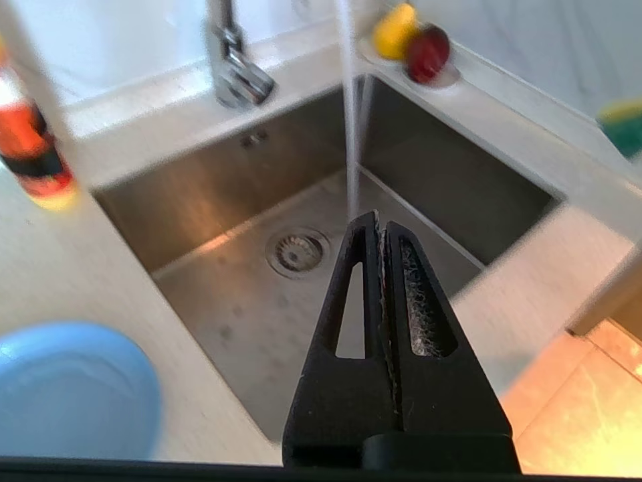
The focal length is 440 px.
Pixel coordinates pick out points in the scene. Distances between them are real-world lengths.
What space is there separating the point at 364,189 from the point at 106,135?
0.49 meters

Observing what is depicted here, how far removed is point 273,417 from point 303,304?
0.641ft

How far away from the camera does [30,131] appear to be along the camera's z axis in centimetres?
47.4

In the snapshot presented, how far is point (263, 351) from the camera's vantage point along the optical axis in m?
0.69

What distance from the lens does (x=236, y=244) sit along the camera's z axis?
82.4 cm

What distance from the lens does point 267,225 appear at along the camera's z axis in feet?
2.80

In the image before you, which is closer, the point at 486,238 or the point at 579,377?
the point at 486,238

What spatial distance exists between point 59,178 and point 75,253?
95mm

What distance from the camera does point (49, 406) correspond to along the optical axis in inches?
15.54

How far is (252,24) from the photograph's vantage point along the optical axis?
723 millimetres

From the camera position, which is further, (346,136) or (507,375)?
(346,136)

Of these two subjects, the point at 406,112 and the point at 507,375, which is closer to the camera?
the point at 507,375

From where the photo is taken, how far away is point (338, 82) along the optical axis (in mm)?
779

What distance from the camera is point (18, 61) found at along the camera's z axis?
1.776 ft

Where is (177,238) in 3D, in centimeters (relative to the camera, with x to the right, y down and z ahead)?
(-23.7, -0.4, 72.8)

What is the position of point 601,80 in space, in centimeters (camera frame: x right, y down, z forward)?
(40.5, -23.1, 61.3)

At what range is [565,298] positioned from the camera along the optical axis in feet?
1.58

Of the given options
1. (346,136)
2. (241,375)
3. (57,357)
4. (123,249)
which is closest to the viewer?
(57,357)

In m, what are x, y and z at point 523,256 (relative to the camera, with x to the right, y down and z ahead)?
(0.245, 0.019, 0.518)

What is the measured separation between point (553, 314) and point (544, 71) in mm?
415

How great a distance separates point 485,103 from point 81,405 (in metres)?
0.70

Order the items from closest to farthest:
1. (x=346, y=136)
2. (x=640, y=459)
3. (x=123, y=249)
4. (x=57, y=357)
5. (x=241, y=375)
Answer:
1. (x=57, y=357)
2. (x=123, y=249)
3. (x=241, y=375)
4. (x=346, y=136)
5. (x=640, y=459)

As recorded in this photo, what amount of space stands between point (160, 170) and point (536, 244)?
0.52m
